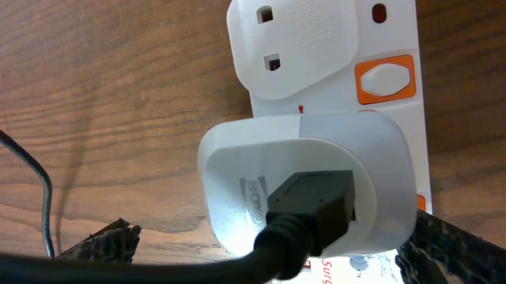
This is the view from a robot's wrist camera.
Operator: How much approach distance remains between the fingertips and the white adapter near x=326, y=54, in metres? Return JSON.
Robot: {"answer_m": 0.026}
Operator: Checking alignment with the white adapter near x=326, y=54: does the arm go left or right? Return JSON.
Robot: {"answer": "right"}
